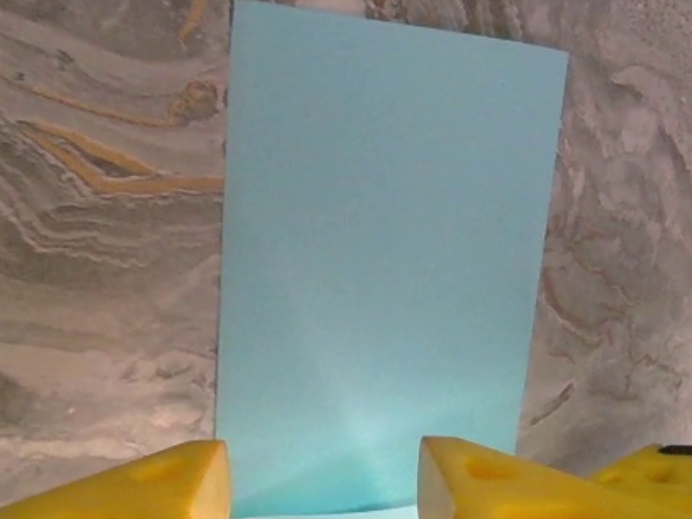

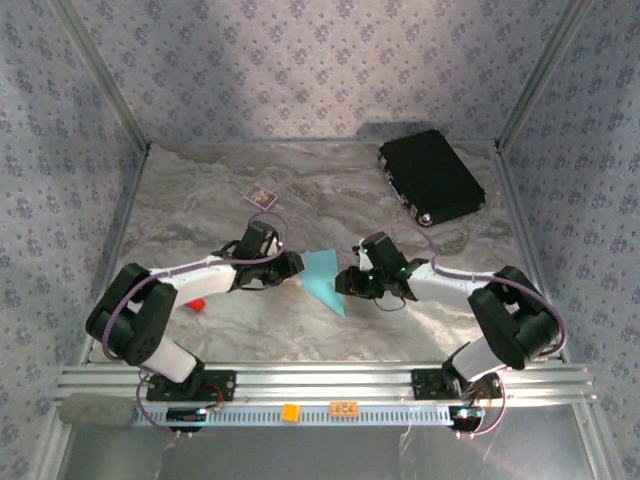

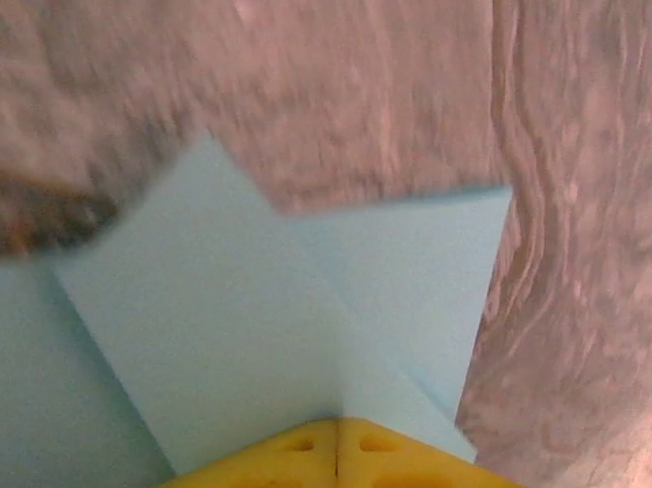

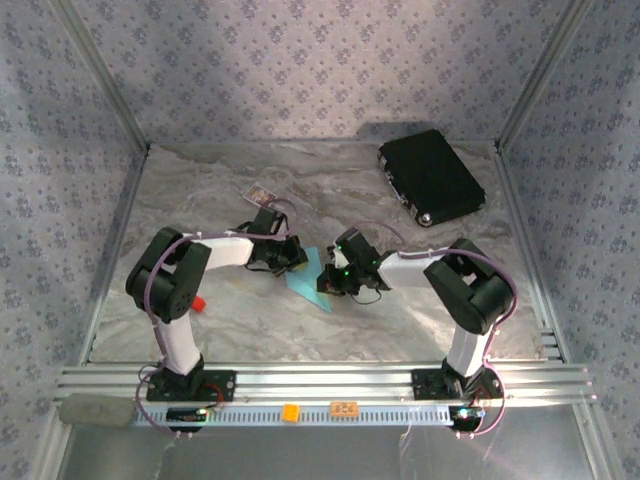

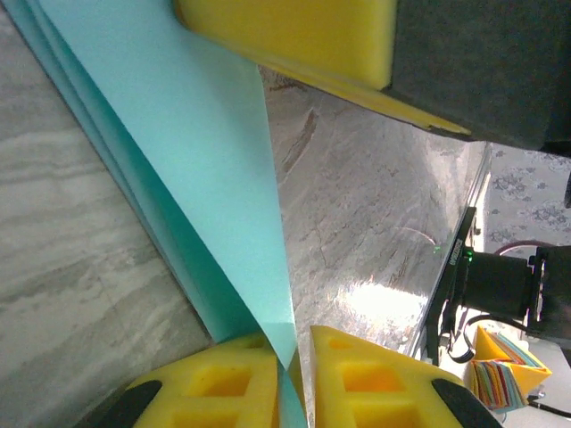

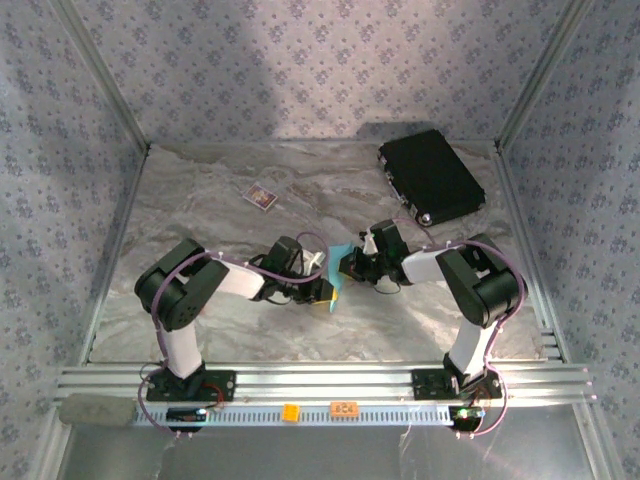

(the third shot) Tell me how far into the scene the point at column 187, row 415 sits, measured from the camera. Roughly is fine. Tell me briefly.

Depth: 7 centimetres.

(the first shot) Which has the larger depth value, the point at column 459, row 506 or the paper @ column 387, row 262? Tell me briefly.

Farther: the paper @ column 387, row 262

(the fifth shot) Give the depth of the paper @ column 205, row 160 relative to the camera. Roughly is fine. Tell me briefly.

7 centimetres from the camera.

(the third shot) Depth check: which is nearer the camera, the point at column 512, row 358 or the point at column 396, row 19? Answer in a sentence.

The point at column 396, row 19 sits closer.

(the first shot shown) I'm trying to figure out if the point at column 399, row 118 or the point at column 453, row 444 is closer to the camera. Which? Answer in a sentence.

The point at column 453, row 444 is in front.

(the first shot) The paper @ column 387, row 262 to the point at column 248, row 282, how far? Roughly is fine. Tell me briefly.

Around 4 centimetres, point to point.

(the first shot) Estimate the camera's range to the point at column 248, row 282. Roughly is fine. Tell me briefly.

About 12 centimetres from the camera.

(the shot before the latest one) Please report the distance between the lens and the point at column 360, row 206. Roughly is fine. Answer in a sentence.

The camera is 15 centimetres from the point at column 360, row 206.

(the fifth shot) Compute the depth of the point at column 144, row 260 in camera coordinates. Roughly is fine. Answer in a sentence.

Its depth is about 7 centimetres.

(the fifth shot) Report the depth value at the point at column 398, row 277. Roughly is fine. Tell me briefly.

Looks like 21 centimetres.

